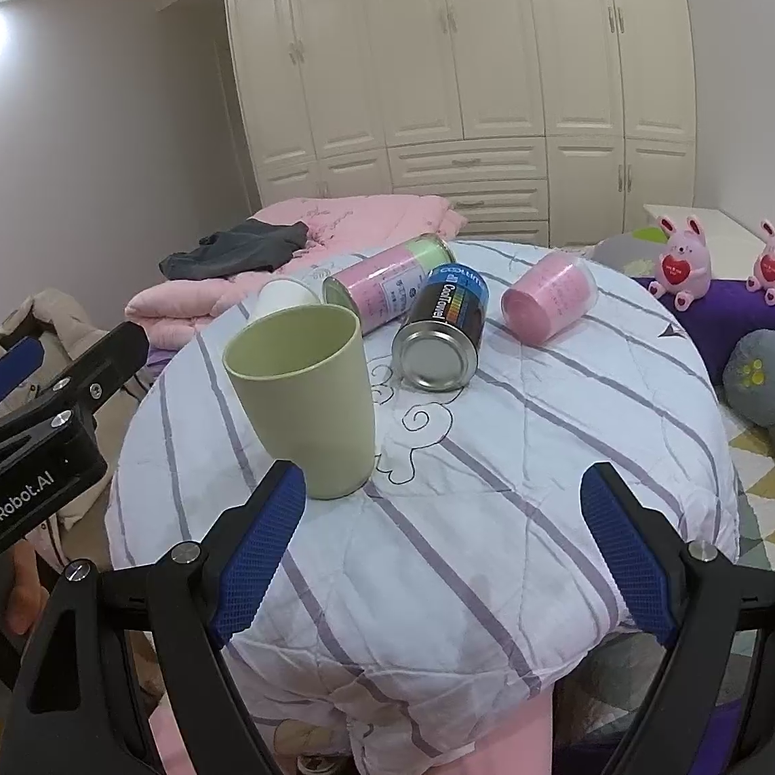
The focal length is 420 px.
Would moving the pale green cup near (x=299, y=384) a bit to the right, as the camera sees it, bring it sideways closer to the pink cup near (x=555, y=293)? yes
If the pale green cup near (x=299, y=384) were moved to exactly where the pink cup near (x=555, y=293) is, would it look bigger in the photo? no
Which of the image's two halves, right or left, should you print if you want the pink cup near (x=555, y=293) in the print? right
